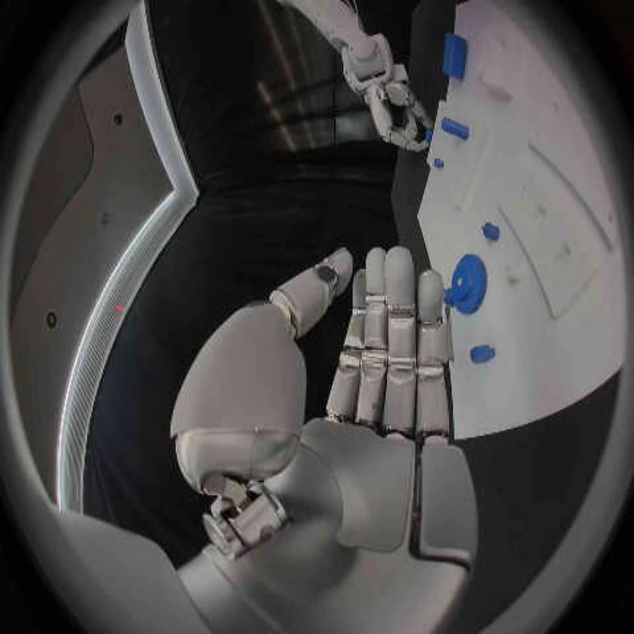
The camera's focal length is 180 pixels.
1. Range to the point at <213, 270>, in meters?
The point at <213, 270> sits about 1.021 meters away.
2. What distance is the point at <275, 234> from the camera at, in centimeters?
Maybe 103.7 centimeters.
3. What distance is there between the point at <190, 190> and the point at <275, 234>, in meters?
Around 1.154 meters, point to point.
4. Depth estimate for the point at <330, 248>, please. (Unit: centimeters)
The point at <330, 248> sits about 91.7 centimeters away.
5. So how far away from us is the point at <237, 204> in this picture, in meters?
About 1.267 meters from the camera.
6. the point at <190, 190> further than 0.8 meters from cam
yep
